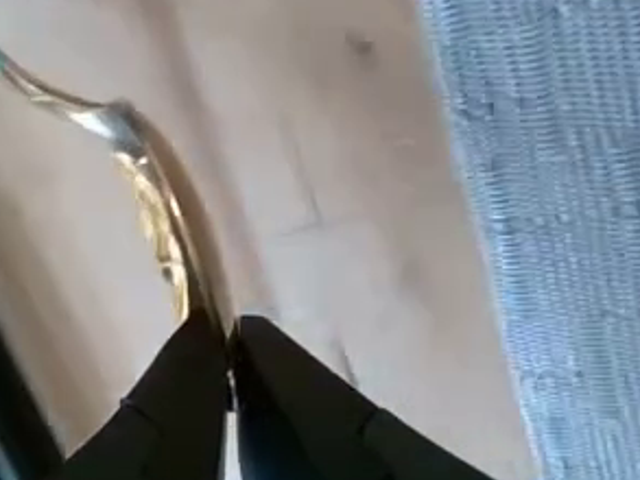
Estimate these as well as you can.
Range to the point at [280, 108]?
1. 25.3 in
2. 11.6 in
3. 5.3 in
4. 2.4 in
3
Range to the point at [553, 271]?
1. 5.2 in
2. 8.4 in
1
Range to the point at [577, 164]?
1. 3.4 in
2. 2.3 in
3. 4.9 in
3
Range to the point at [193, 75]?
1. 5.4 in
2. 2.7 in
1
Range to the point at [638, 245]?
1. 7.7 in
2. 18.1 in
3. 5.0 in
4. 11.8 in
3
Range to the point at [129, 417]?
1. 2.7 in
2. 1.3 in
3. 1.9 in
1
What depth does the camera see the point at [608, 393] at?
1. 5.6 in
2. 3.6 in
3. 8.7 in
1
